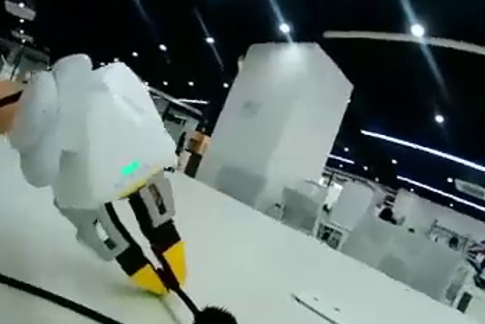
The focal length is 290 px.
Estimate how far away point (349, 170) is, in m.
5.465
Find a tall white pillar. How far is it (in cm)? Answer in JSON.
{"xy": [278, 123], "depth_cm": 295.4}
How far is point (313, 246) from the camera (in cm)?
89.9
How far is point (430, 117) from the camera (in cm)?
364.5
